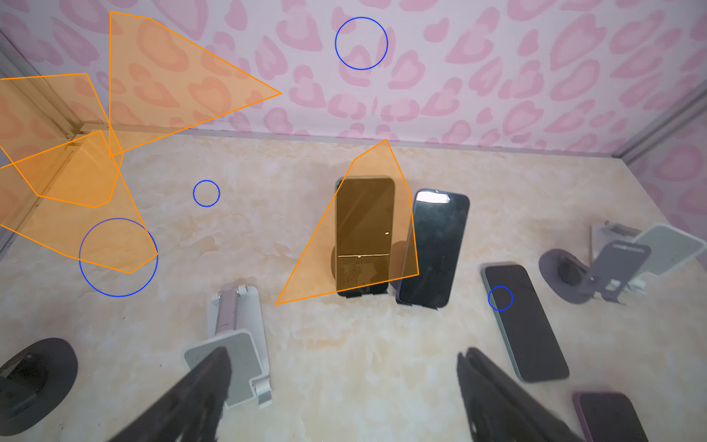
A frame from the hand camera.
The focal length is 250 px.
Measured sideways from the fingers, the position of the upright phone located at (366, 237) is 3.0 centimetres to the right.
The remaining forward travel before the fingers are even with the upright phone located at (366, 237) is 19.9 centimetres.
